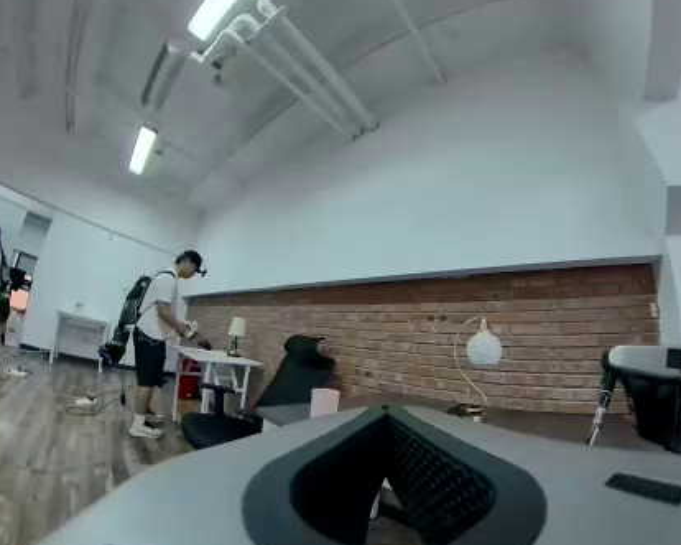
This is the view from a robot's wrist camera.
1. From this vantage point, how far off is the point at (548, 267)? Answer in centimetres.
It's about 91.8cm away.
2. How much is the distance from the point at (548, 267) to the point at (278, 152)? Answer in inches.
Around 121.7in, point to point.
